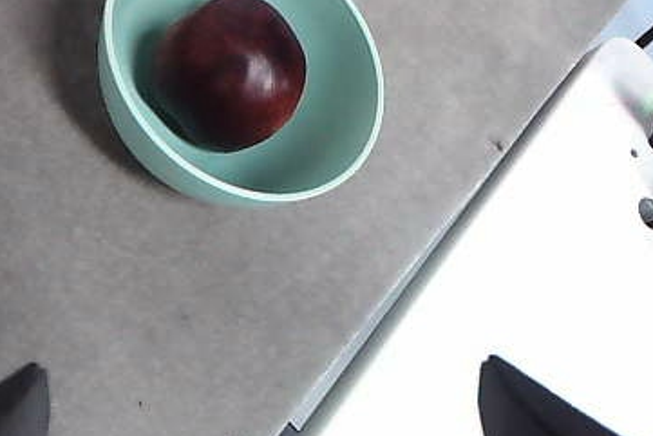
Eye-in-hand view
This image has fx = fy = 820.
- Estimate how much forward motion is left before the fingertips draw even with the red apple.
- 20.3 cm.
- In the wrist camera image, what side-to-side and up-down translation aligns the tool tip with the red apple?
- Left 1.5 cm; up 0.6 cm.
